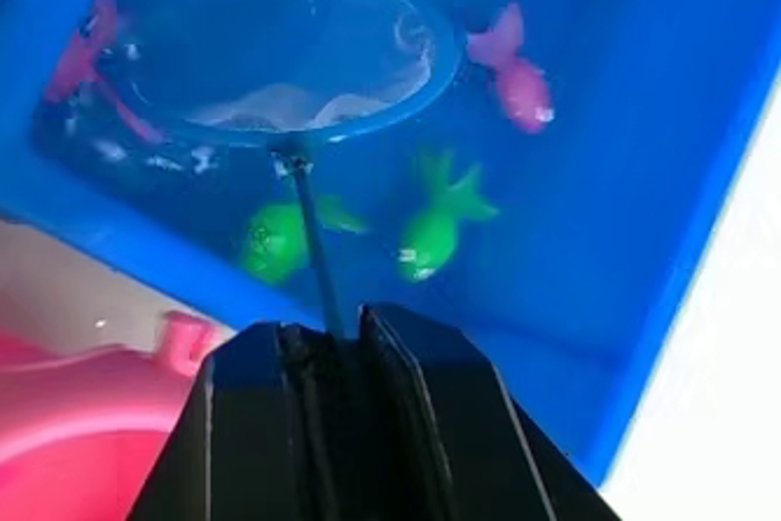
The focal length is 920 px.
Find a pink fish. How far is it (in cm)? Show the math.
Pixel: (524, 94)
Edge pixels: (491, 27), (541, 127)
Size in the image = sqrt((541 - 491)^2 + (127 - 27)^2) = 112 px
True size ≈ 3.2 cm
Depth = focal length * true size / size in the image = 920 * 3.2 / 112 = 26.3 cm
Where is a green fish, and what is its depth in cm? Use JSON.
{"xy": [431, 241], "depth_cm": 26.0}
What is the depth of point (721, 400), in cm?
38.3
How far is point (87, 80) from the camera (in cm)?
19.6
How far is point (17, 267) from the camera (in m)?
0.206
